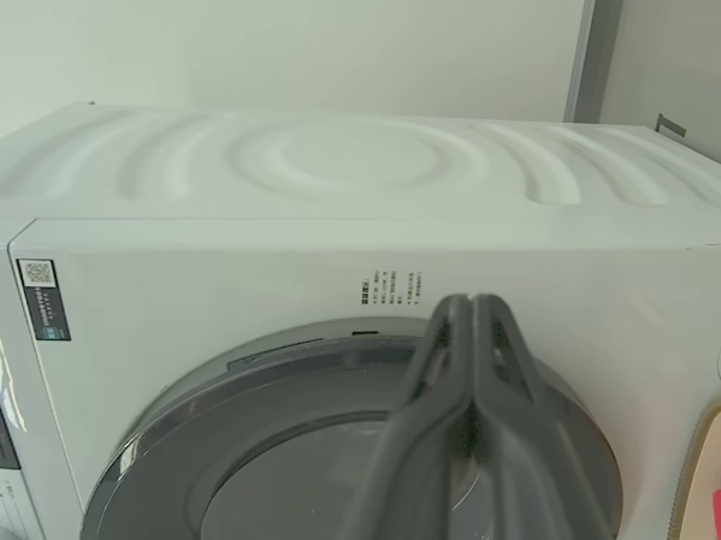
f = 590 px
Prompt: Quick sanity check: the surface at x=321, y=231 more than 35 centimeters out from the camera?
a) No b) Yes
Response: b

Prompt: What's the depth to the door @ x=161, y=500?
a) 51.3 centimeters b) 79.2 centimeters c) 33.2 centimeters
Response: a

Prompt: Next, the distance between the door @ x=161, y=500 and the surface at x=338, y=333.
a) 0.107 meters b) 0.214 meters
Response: b

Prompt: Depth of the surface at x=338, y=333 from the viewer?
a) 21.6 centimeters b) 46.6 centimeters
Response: b

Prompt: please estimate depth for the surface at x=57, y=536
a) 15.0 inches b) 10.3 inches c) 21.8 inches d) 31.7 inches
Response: c

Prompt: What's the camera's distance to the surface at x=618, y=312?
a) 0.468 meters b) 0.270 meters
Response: a

